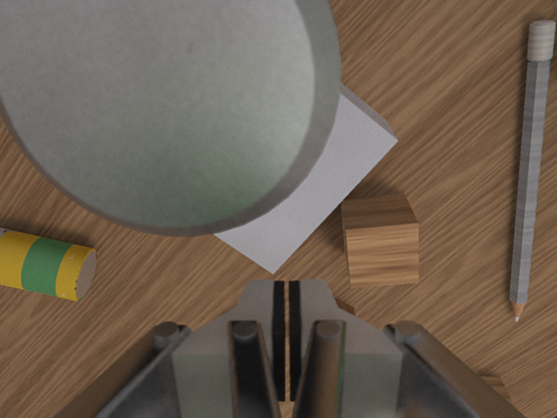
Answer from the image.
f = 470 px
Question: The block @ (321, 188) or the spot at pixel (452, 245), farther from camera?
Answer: spot at pixel (452, 245)

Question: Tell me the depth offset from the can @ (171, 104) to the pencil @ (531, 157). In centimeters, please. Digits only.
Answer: 13.1

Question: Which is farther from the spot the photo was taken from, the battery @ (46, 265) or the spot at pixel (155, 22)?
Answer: battery @ (46, 265)

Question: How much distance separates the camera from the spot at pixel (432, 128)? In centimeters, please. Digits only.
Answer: 20.3

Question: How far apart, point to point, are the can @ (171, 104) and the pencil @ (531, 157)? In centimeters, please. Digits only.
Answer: 17.9

